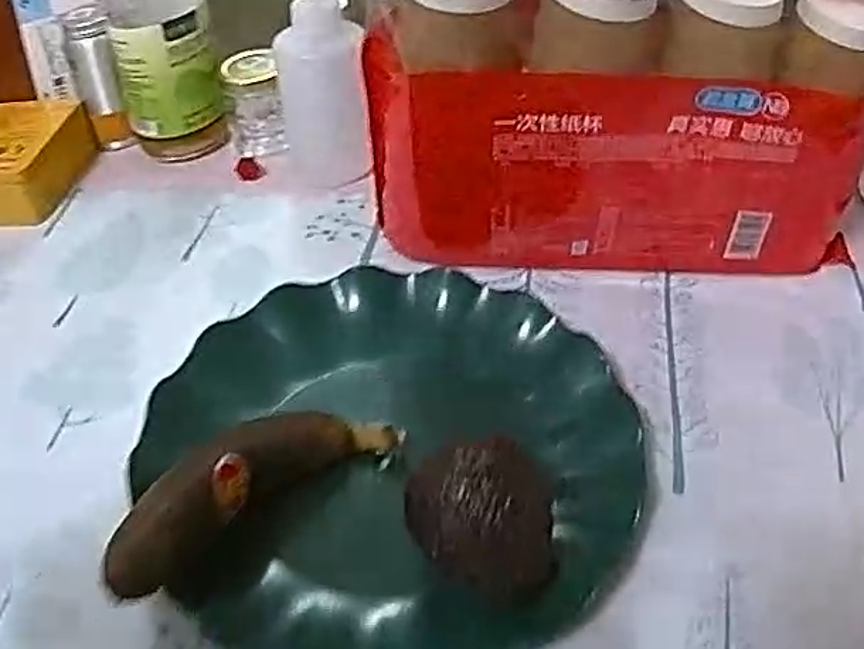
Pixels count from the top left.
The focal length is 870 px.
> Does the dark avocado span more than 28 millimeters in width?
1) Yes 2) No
1) Yes
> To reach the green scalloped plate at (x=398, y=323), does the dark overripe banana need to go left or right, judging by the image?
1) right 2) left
1) right
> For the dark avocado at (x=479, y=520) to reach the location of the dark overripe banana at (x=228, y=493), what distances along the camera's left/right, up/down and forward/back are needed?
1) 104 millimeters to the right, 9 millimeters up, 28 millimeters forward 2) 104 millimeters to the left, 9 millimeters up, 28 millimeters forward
2) 104 millimeters to the left, 9 millimeters up, 28 millimeters forward
